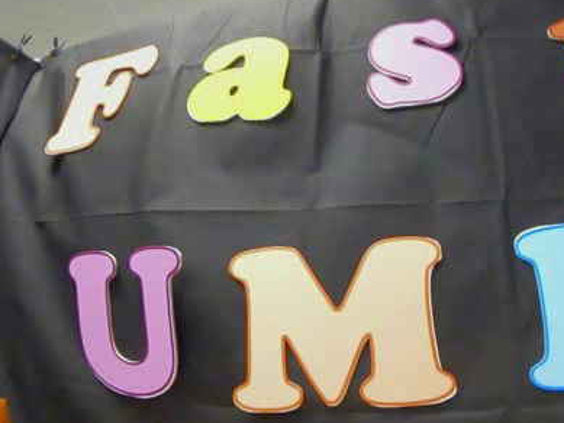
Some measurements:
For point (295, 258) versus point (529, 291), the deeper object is point (295, 258).
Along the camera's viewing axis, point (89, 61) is 120.5 centimeters out.
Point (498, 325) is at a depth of 66.6 centimeters.
